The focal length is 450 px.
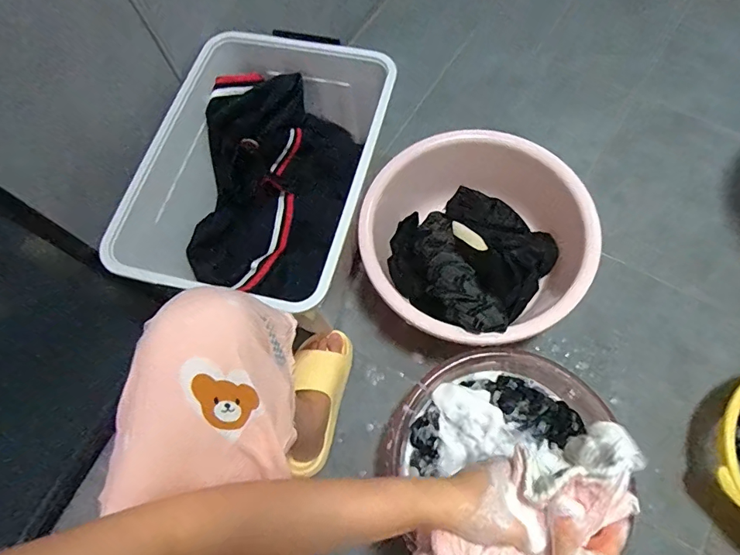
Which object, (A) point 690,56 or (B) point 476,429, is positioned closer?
(B) point 476,429

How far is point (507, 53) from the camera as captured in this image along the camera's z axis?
1.074 meters

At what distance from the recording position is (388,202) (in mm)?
804

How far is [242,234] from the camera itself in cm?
83.2

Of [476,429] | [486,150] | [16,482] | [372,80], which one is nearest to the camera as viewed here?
[16,482]

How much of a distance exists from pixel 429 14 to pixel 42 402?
3.634 feet

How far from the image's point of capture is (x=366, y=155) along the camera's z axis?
0.636 metres

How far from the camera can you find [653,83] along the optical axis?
3.213 feet

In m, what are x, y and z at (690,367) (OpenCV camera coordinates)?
(0.559, 0.157, 0.761)

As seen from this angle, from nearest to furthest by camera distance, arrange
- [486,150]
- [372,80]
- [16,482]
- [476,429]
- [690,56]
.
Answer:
1. [16,482]
2. [476,429]
3. [372,80]
4. [486,150]
5. [690,56]

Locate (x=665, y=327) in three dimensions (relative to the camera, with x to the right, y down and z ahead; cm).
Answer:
(53.2, 9.1, 78.7)

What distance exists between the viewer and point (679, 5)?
104.1 centimetres

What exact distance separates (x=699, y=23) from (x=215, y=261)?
121.2cm

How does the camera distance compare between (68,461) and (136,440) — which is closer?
(136,440)

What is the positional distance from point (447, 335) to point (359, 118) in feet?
1.401

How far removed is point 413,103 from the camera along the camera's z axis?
3.261 ft

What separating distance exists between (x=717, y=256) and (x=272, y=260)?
827 mm

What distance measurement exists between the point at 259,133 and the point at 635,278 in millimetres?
736

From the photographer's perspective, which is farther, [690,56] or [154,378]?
[690,56]

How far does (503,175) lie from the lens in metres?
0.894

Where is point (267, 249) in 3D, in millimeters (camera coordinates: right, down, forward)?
(-191, -52, 843)

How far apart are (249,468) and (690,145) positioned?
39.98 inches

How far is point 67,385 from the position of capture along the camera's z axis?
1.801 feet
